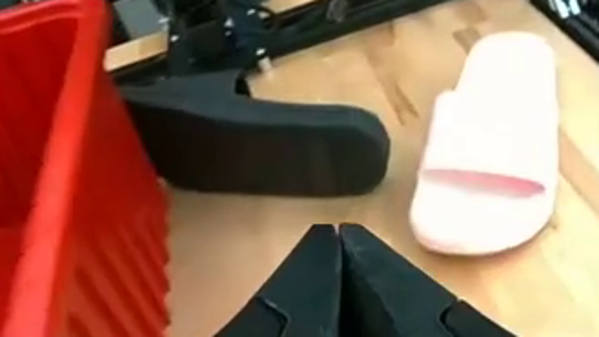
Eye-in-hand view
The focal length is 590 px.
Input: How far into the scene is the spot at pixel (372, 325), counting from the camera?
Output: Roughly 3.0in
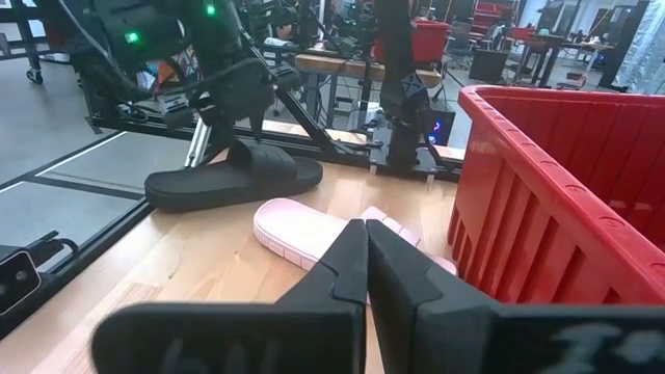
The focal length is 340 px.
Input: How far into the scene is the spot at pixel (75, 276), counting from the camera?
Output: Roughly 14.0in
